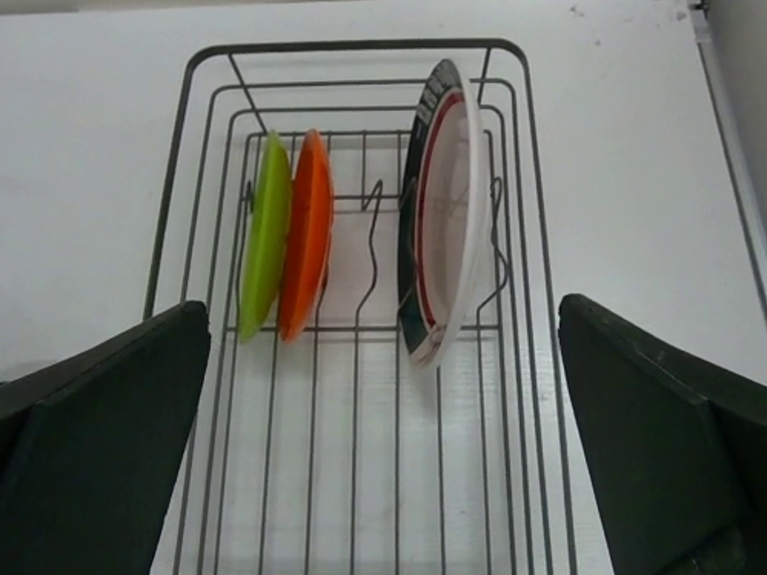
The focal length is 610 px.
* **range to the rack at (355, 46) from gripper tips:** 0.33m
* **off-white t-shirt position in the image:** No off-white t-shirt in this image
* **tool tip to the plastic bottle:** Can't see any plastic bottle
